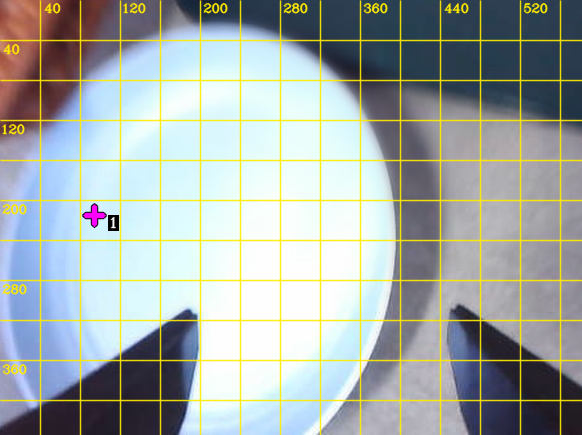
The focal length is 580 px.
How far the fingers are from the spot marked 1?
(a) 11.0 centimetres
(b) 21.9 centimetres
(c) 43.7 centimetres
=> b
